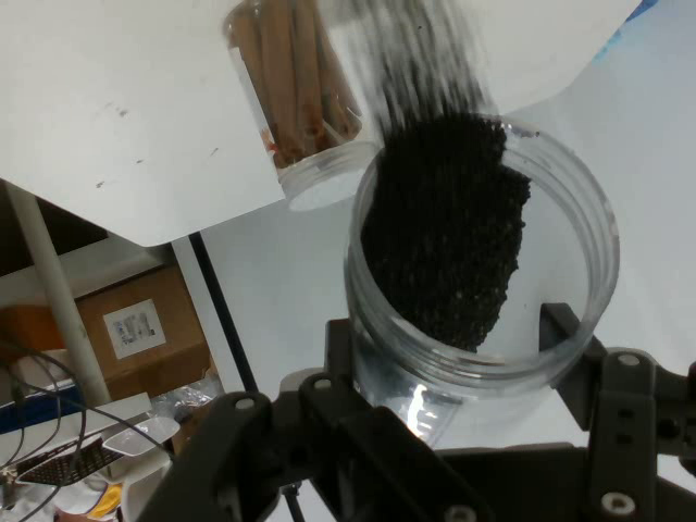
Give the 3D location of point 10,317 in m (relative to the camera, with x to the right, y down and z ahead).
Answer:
(-0.601, 0.100, 1.179)

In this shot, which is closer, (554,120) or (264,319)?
(554,120)

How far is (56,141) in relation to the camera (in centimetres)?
46.6

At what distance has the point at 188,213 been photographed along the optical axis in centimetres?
76.0

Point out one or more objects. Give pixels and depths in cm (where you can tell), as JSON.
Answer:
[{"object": "brown jar", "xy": [299, 98], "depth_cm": 37.9}, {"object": "grains", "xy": [446, 240]}]

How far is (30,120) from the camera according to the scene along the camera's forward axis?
42.3 centimetres

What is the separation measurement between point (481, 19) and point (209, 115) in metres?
0.235

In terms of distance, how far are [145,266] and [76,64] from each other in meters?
0.954

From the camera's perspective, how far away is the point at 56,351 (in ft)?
3.878

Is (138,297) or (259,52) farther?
(138,297)

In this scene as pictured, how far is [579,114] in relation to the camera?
42.25 inches

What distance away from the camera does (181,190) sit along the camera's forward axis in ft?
2.209

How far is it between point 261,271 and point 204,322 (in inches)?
5.31

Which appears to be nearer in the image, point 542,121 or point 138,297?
point 542,121

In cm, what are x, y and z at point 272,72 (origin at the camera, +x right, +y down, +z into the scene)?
(-4.4, -10.9, 38.1)

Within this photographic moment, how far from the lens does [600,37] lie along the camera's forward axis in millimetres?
710

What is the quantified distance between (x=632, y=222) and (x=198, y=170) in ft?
2.431

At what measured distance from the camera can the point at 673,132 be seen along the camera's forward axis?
3.429 ft
